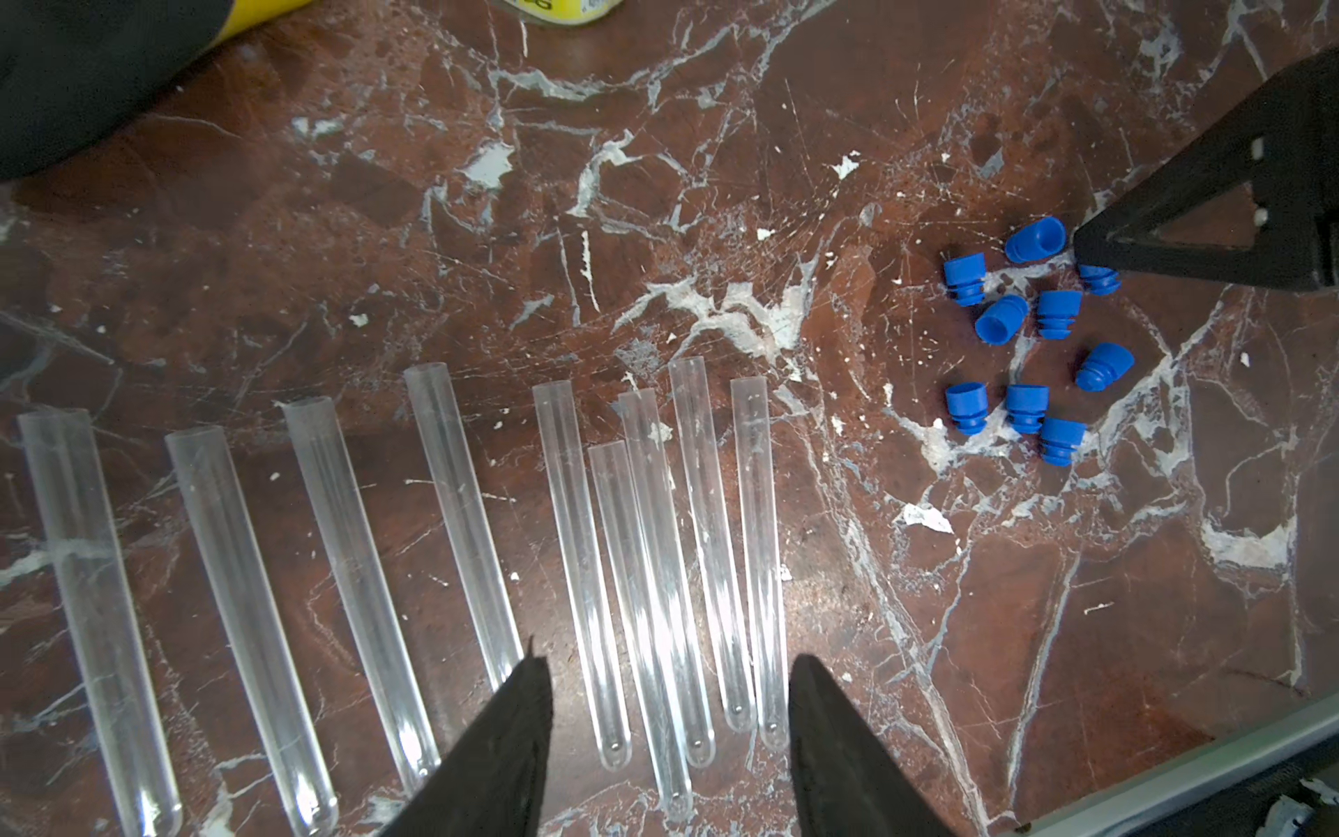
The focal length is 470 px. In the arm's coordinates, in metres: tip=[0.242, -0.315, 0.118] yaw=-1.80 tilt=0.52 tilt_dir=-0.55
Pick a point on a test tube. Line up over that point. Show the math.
Test tube: at (202, 460)
Where the gripper would land: (623, 550)
Error right in the image: about -0.157 m
Error up in the image: about 0.037 m
Image right, in the arm's axes = (cos(yaw), sin(yaw)) = (cos(-1.80), sin(-1.80)) = (-0.227, -0.974)
Image up, in the arm's axes = (-sin(yaw), cos(yaw)) = (0.974, -0.227)
Move = error right * image right + error up * image up = -0.157 * (-0.227, -0.974) + 0.037 * (0.974, -0.227) = (0.072, 0.145) m
Target = tip + move = (0.242, -0.315) + (0.072, 0.145) = (0.314, -0.170) m
Length of the move = sqrt(0.072^2 + 0.145^2) = 0.162 m
Lined up already (within 0.02 m)? 0.162 >= 0.02, so no
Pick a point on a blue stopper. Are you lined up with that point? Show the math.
Blue stopper: at (1109, 361)
Where the gripper would land: (623, 550)
Error right in the image: about 0.229 m
Error up in the image: about 0.078 m
Image right, in the arm's axes = (cos(yaw), sin(yaw)) = (cos(-1.80), sin(-1.80)) = (-0.227, -0.974)
Image up, in the arm's axes = (-sin(yaw), cos(yaw)) = (0.974, -0.227)
Move = error right * image right + error up * image up = 0.229 * (-0.227, -0.974) + 0.078 * (0.974, -0.227) = (0.024, -0.241) m
Target = tip + move = (0.242, -0.315) + (0.024, -0.241) = (0.266, -0.556) m
Length of the move = sqrt(0.024^2 + (-0.241)^2) = 0.242 m
Lined up (within 0.02 m)? 0.242 >= 0.02, so no
